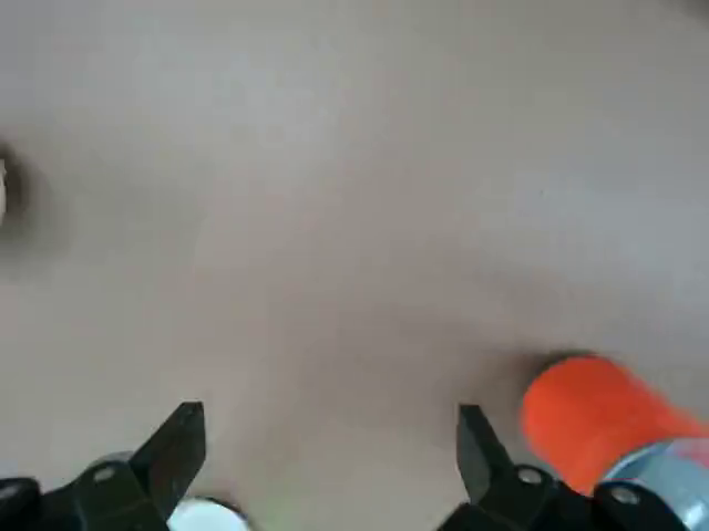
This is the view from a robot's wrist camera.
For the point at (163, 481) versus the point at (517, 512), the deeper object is the point at (163, 481).
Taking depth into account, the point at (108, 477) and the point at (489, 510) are 82 mm apart.
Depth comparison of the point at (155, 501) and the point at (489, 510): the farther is the point at (155, 501).
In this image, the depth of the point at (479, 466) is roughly 112 mm.
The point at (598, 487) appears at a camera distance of 93 mm.
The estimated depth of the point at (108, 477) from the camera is 95 mm.
